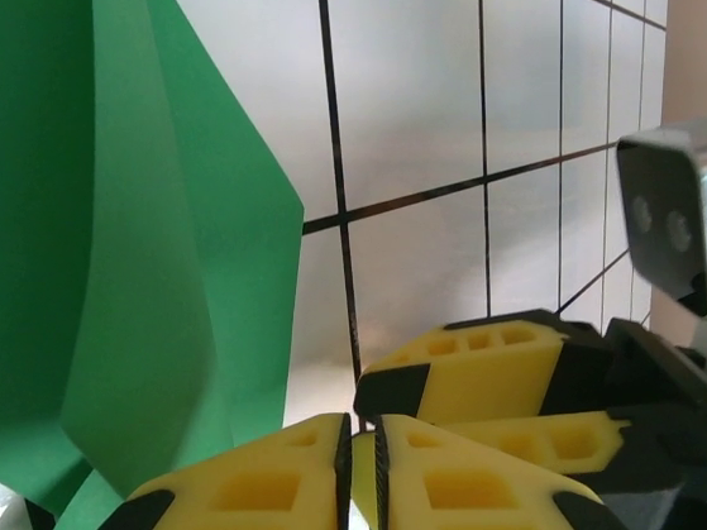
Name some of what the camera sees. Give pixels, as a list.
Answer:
- paper [108, 228]

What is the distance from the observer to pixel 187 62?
0.117 m

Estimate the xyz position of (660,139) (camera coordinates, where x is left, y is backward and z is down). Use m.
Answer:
(-0.072, -0.115, -0.029)

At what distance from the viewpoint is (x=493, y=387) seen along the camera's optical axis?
15.2 cm

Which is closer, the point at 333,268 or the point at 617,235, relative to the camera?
the point at 333,268

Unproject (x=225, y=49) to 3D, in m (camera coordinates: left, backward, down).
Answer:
(0.032, -0.125, -0.055)

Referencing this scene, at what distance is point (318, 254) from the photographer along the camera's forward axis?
158 mm

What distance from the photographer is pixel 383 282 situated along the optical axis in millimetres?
185

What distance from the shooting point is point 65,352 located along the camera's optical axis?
105 mm

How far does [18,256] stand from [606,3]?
0.391 m

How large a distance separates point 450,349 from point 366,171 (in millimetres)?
66

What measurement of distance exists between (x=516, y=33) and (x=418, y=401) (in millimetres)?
192

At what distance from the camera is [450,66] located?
20.4 centimetres

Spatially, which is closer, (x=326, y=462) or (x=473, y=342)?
(x=326, y=462)

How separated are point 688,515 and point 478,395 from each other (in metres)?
0.060

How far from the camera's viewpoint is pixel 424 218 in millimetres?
200

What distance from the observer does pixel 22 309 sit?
0.321 ft

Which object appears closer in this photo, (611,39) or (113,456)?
(113,456)
